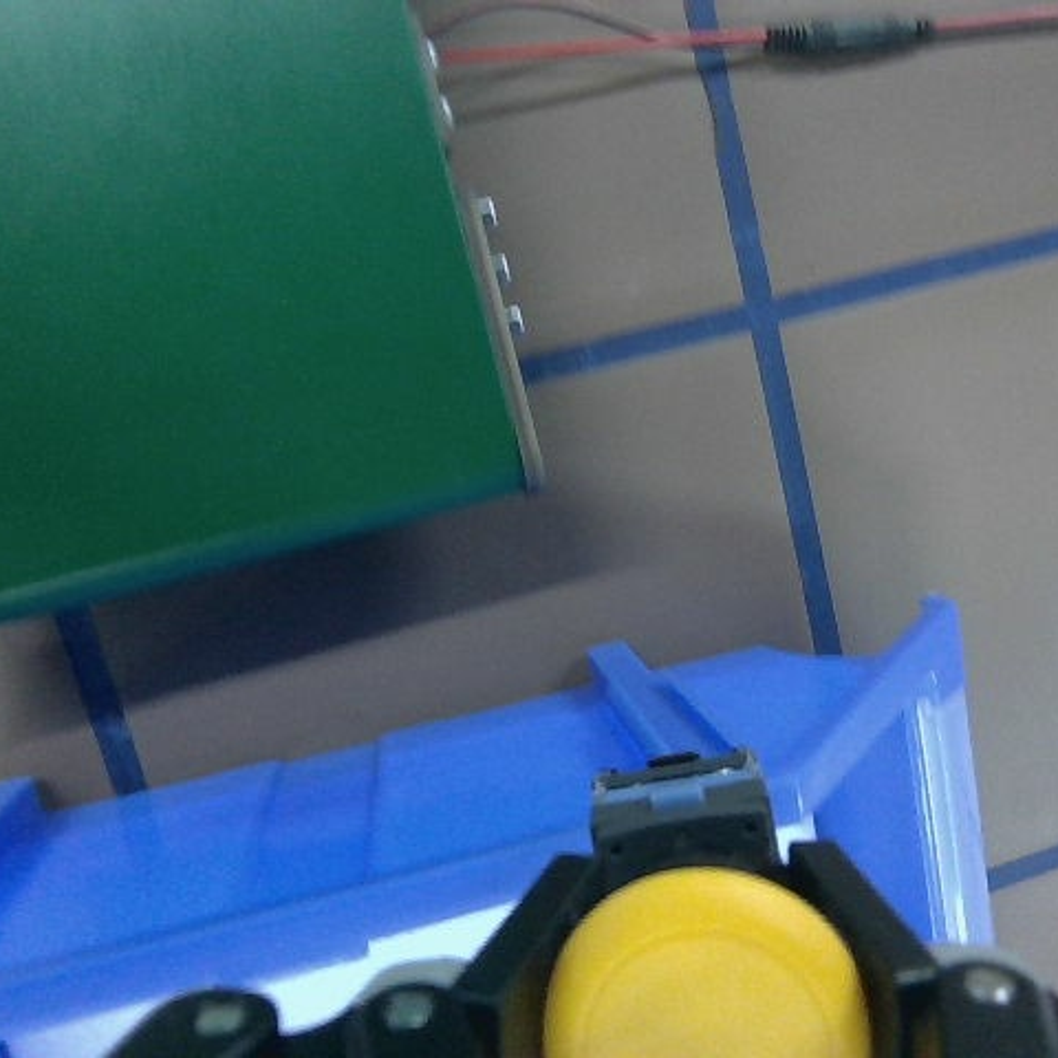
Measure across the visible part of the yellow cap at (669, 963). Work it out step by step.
True size ≈ 3.6 cm
Endpoints: (558, 963), (854, 963)
Size in pixels = 854 - 558 = 296 px
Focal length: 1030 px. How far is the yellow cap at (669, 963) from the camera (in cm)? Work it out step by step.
Depth = focal length * true size / size in pixels = 1030 * 3.6 / 296 = 12.5 cm
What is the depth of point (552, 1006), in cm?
11.9
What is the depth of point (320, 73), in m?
0.245
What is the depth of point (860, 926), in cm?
12.8
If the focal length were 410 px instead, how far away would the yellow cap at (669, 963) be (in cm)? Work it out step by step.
Depth = focal length * true size / size in pixels = 410 * 3.6 / 296 = 5.0 cm
